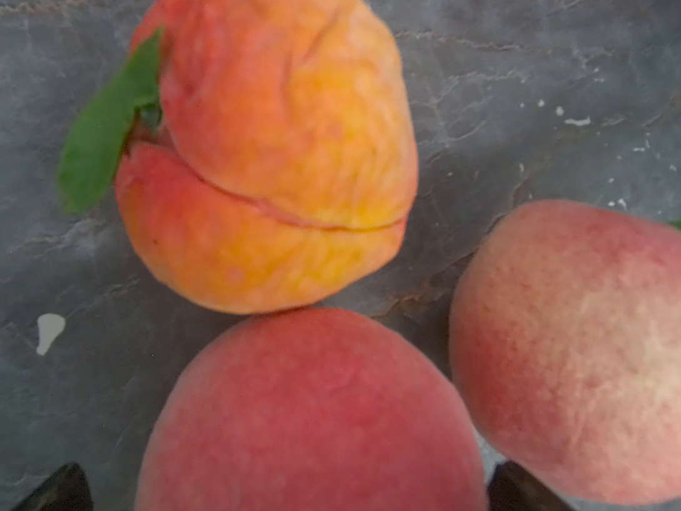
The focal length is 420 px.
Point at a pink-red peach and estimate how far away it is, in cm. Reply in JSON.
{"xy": [312, 493], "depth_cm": 6.3}
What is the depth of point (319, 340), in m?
0.081
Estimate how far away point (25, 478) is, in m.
0.113
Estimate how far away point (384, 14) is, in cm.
14.8
